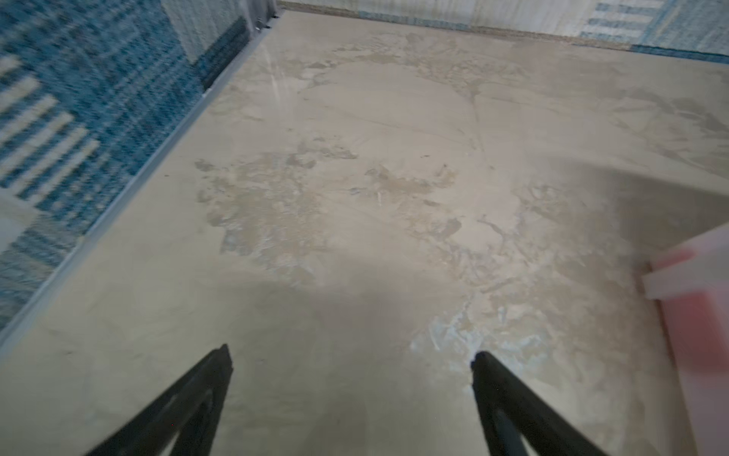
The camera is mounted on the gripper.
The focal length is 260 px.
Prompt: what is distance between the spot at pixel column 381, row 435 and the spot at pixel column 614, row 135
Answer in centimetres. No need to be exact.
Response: 29 centimetres

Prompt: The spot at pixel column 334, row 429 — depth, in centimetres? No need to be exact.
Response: 13 centimetres

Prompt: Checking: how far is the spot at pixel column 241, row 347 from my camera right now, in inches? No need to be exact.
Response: 6 inches

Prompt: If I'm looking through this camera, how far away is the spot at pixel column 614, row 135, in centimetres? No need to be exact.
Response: 23 centimetres

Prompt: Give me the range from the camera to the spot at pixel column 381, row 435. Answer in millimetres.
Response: 126 millimetres

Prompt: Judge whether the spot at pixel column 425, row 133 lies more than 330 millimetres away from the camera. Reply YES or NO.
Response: NO

